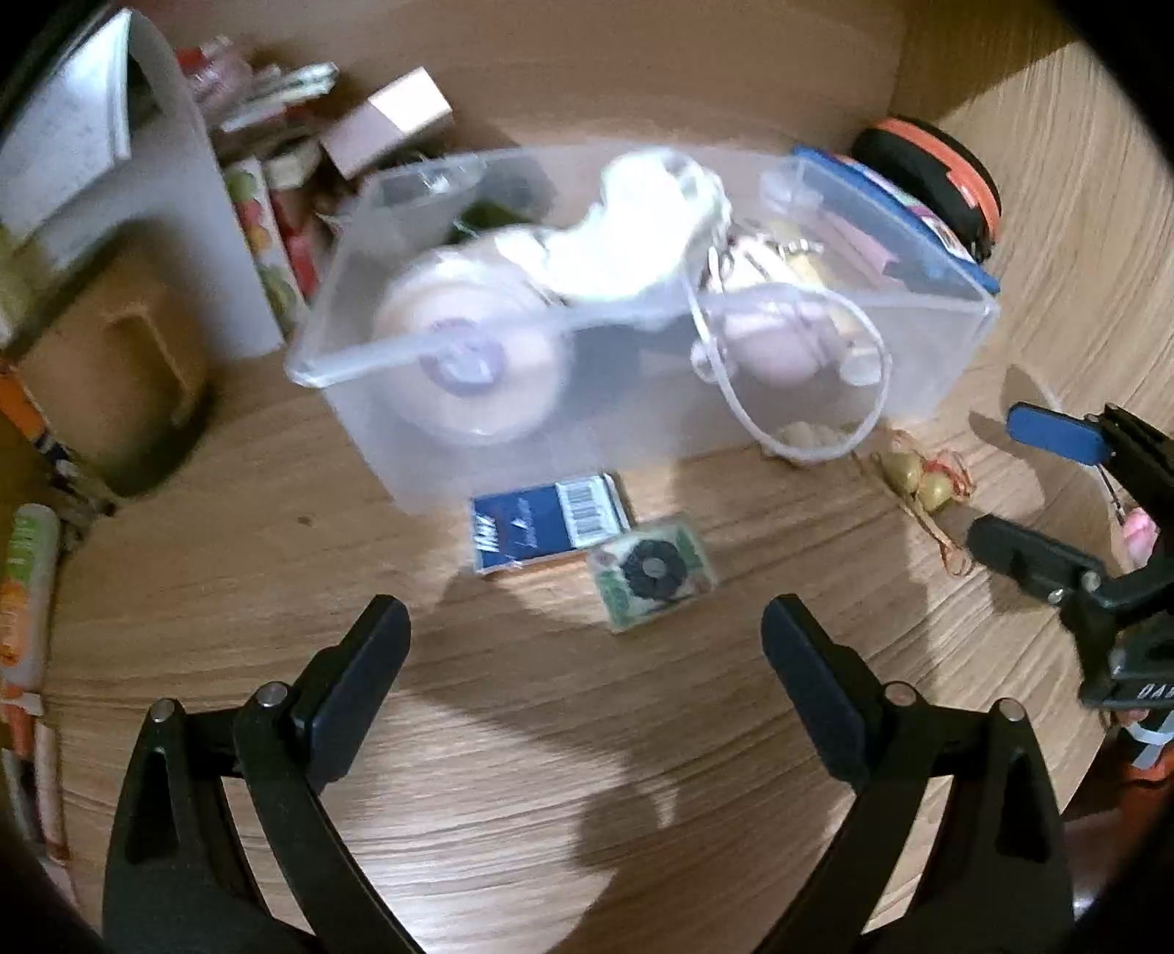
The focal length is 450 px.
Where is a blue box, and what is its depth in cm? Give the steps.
Position in the image: (547, 525)
Edges: (471, 538), (630, 507)
Size in pixels = √((630 - 471)² + (538 - 507)²) = 162 px
Real size ≈ 5.2 cm
Distance = focal length · real size / size in pixels = 450 · 5.2 / 162 = 14.4 cm
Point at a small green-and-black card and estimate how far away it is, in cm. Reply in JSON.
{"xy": [652, 573], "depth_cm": 12.7}
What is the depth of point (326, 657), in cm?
7.4
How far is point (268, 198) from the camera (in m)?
0.151
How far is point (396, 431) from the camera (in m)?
0.111
